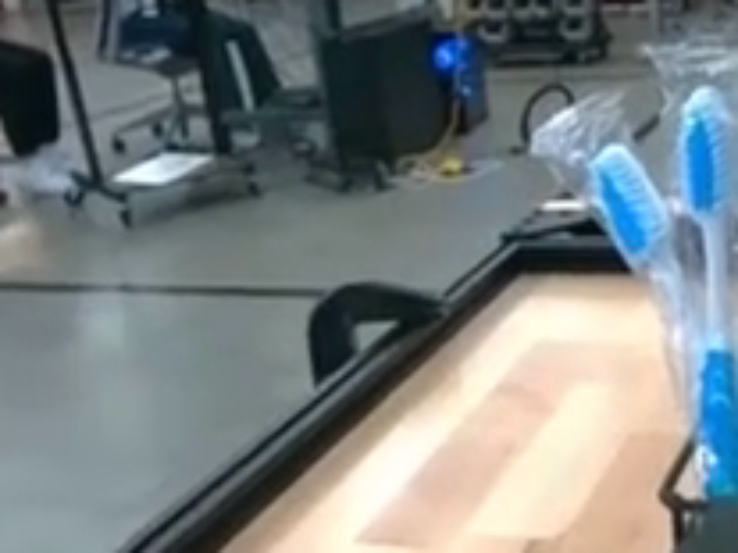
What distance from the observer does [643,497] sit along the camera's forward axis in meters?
0.48

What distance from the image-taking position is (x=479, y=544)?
1.555 feet

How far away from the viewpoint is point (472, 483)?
52.2 centimetres

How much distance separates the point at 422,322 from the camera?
0.67 m

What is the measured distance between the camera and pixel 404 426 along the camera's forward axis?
23.21 inches

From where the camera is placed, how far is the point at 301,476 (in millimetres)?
557

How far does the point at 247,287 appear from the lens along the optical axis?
3376 mm

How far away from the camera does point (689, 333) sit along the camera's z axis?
28.9 cm
